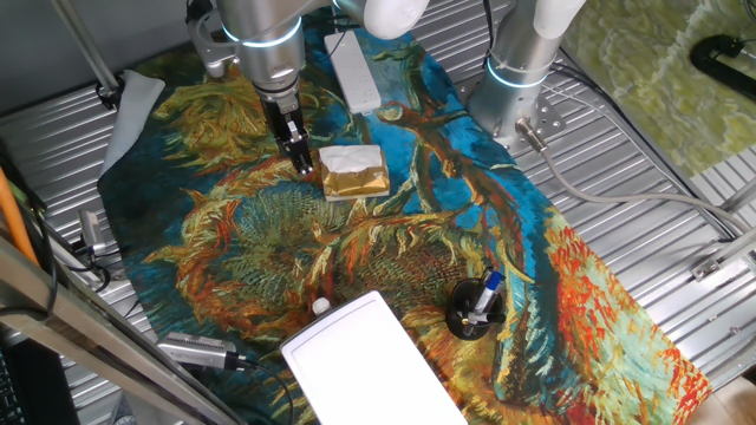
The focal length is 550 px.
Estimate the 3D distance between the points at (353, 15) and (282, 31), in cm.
9.3
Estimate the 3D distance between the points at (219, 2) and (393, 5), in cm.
20.7
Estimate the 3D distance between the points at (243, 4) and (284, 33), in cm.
6.9
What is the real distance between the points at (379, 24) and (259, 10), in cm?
14.0
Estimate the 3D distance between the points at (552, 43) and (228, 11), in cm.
60.6
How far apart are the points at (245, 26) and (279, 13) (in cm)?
4.4
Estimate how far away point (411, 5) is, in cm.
63.4
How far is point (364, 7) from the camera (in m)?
0.621
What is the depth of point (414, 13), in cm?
64.9
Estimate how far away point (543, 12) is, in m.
0.899
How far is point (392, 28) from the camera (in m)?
0.643
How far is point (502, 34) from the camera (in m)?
1.014
